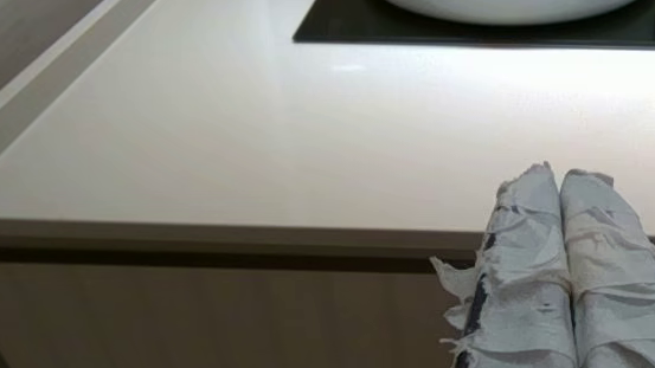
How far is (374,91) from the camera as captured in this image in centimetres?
64.7

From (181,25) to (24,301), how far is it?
0.32 m

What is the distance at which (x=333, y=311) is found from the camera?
53.9 centimetres

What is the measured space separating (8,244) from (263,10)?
1.146 ft

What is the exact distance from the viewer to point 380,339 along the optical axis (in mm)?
546

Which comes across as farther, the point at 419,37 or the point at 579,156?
the point at 419,37

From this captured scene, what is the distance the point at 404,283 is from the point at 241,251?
0.11 m

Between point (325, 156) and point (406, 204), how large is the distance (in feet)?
0.28

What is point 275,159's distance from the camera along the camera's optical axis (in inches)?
22.78

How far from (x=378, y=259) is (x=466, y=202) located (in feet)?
0.23

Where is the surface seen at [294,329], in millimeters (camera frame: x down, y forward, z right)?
(103, 557, -22)

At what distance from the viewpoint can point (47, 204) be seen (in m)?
0.56

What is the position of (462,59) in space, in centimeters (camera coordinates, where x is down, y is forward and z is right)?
(-10.9, 68.1, 11.9)

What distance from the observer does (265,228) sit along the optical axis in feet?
1.68

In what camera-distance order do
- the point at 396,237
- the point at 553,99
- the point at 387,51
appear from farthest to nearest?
1. the point at 387,51
2. the point at 553,99
3. the point at 396,237

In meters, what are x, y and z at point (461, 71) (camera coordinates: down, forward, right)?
(-0.096, 0.664, 0.115)

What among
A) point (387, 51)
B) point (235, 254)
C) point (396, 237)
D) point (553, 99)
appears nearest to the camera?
point (396, 237)

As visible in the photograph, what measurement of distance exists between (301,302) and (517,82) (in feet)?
0.85

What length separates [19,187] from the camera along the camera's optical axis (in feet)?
1.91

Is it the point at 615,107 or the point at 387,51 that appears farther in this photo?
the point at 387,51

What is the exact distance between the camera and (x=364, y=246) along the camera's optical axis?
0.51 meters

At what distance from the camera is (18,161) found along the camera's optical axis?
611 millimetres
